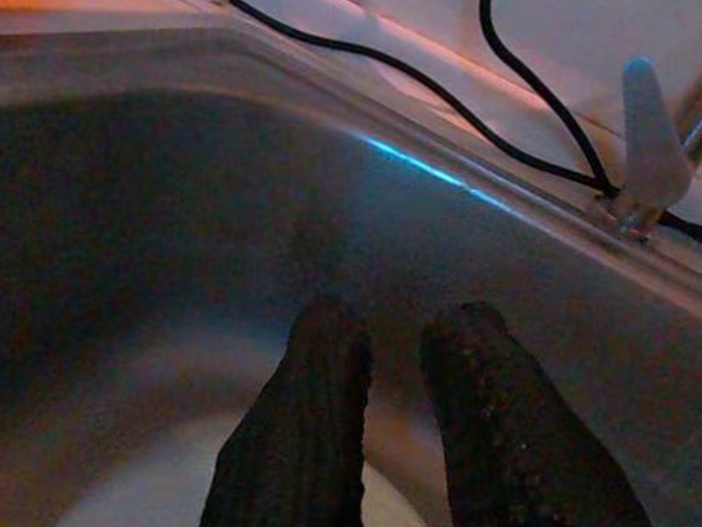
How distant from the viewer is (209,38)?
0.339m

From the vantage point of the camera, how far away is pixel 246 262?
0.344 m

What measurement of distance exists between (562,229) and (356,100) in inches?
5.49

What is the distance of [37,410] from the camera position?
27.9cm

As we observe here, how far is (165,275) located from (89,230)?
0.209ft

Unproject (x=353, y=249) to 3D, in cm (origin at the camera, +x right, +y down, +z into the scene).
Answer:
(0.2, -0.8, 34.6)

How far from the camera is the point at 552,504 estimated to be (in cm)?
5.8

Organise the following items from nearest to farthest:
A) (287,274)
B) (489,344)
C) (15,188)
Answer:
(489,344)
(15,188)
(287,274)

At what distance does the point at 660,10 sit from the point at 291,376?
13.87 inches

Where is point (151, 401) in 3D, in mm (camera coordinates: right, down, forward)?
(-112, 78, 328)

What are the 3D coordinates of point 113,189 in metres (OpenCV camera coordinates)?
(-0.107, -0.033, 0.265)

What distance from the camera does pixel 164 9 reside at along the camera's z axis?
0.361 meters

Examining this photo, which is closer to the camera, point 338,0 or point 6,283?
point 6,283

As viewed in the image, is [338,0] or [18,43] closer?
[18,43]

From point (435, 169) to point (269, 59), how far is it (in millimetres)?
119

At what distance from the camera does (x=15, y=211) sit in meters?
0.223

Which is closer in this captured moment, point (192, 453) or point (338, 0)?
point (192, 453)

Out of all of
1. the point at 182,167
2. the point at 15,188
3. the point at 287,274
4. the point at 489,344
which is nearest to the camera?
the point at 489,344

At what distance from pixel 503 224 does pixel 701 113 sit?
4.64 inches

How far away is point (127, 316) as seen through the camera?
1.033 feet

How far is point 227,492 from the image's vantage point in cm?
6.3

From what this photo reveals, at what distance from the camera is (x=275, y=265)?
35.0cm

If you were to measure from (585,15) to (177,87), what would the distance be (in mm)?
241
